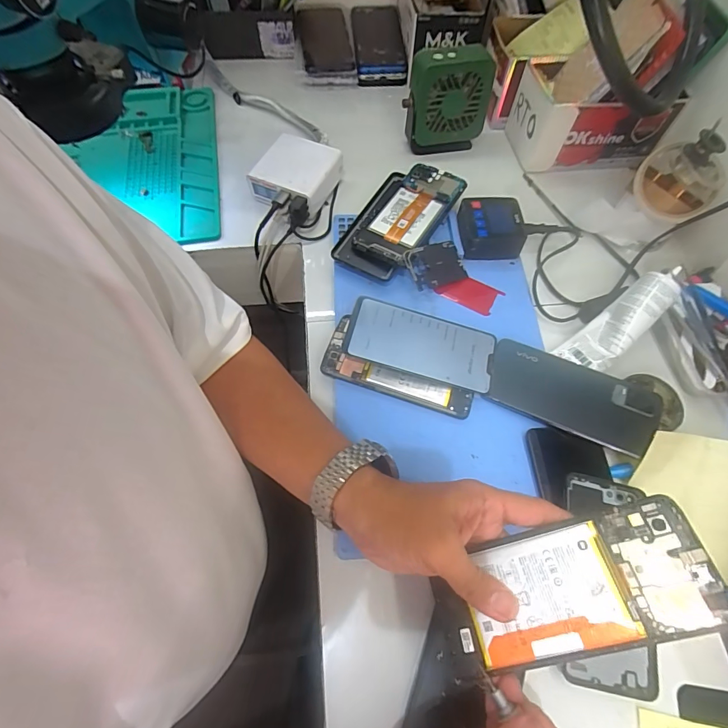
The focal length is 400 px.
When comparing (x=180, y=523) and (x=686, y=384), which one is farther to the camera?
(x=686, y=384)

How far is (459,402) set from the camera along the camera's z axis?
38.5 cm

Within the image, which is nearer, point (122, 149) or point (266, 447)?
point (266, 447)

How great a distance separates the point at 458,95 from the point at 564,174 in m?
0.183

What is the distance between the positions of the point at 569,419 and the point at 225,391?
312mm

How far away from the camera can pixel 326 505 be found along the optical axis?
0.300 metres

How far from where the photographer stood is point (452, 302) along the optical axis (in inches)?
17.25

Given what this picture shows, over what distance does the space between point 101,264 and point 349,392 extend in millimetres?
227

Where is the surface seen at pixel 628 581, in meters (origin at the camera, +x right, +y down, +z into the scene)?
(0.161, 0.132, 0.238)

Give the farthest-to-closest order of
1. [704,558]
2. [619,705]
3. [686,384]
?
[686,384] → [619,705] → [704,558]

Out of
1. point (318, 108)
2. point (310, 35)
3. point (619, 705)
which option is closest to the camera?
point (619, 705)

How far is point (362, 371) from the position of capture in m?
0.397

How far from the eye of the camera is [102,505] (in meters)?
0.212

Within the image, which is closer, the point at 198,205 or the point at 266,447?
the point at 266,447

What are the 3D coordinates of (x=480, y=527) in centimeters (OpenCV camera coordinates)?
(8.0, 11.3, 27.3)

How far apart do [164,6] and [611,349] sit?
1.770ft

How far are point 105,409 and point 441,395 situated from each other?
10.68 inches

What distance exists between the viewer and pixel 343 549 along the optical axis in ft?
1.091

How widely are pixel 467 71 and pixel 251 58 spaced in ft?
1.258

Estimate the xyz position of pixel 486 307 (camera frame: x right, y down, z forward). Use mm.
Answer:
(136, -61, 440)

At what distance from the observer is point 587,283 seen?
0.460 metres

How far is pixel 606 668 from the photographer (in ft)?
0.971

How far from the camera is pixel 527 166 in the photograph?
0.540m
